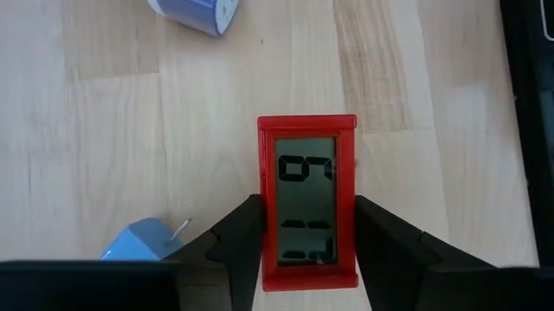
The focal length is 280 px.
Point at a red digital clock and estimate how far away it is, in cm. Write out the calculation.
Location: (306, 142)
Opposite edges: (307, 115), (310, 289)
Span in pixels = √((310 − 307)² + (289 − 115)²) = 174 px
Real span ≈ 6.1 cm
Distance = focal length × real span ÷ span in pixels = 280 × 6.1 ÷ 174 = 9.8 cm
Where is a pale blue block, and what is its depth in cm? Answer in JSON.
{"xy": [141, 243], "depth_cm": 11.4}
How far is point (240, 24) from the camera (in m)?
0.152
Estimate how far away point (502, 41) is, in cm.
16.0
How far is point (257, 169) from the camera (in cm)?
14.8
